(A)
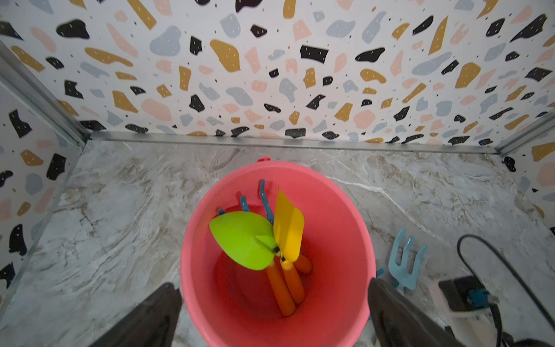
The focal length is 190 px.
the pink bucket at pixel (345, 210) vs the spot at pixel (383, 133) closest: the pink bucket at pixel (345, 210)
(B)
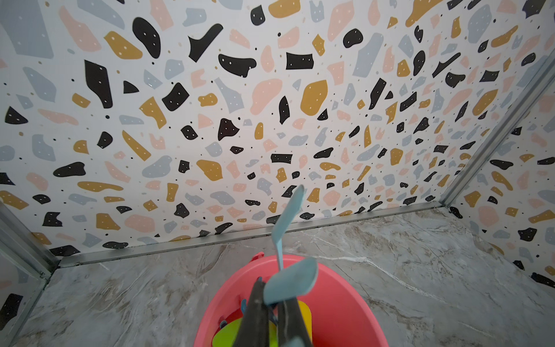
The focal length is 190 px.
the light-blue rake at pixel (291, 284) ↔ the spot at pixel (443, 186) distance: 84.2 cm
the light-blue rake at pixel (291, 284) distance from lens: 7.9 cm
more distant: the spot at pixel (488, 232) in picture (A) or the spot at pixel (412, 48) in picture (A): the spot at pixel (488, 232) in picture (A)
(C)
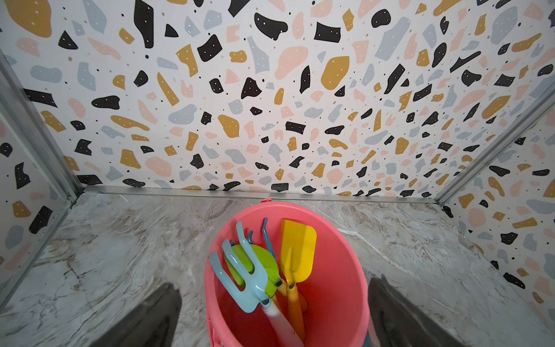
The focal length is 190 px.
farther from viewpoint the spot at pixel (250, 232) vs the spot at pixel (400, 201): the spot at pixel (400, 201)
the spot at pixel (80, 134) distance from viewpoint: 40.5 cm
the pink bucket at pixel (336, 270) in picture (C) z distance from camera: 30.6 cm
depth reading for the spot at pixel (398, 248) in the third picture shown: 53.9 cm
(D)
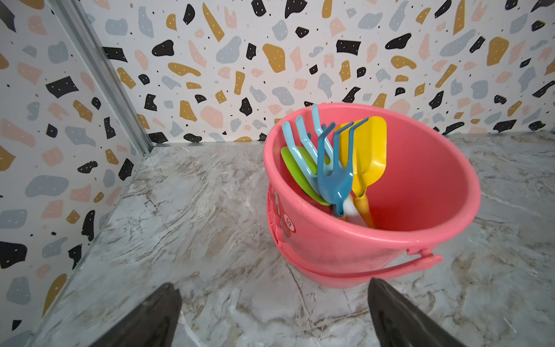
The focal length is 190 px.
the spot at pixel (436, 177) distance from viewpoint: 22.2 cm
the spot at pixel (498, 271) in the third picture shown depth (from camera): 60.8 cm
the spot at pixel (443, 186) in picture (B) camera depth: 68.2 cm
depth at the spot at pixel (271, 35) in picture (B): 30.5 cm
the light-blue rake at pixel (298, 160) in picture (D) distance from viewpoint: 23.4 cm
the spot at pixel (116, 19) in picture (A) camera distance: 29.6 cm
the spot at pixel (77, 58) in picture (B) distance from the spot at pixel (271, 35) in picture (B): 27.1 cm
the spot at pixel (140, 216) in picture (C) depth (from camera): 44.5 cm
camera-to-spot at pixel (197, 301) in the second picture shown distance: 38.6 cm
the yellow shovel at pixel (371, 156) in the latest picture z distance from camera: 23.7 cm
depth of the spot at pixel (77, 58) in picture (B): 26.1 cm
